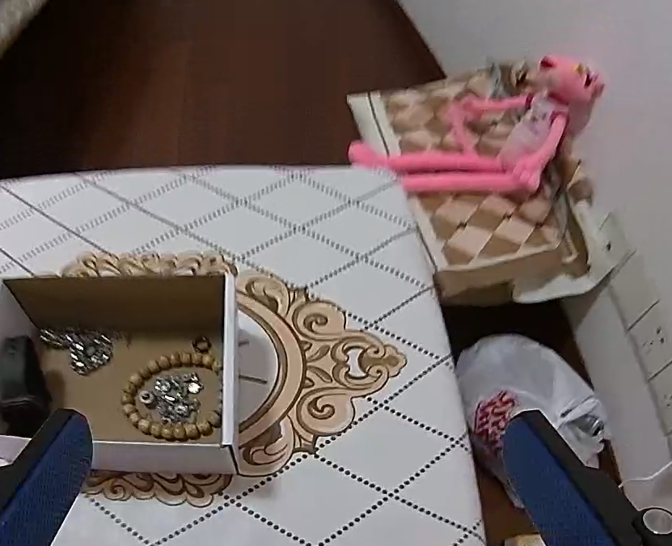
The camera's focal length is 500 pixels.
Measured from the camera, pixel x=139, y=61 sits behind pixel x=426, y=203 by 608 millimeters.
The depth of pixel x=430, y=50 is 1435 millimeters.
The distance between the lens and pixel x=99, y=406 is 325 millimeters.
